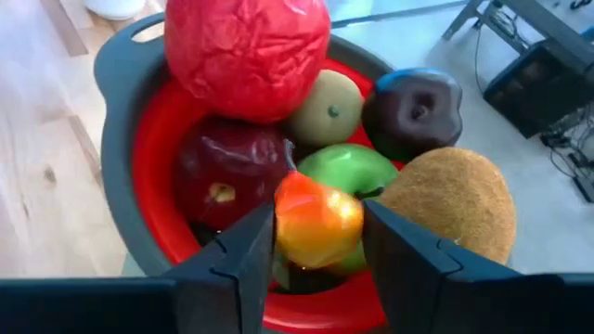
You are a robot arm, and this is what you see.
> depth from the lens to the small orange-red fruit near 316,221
Roughly 3.8 in.
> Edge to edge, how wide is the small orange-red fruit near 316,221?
Roughly 1.1 in.
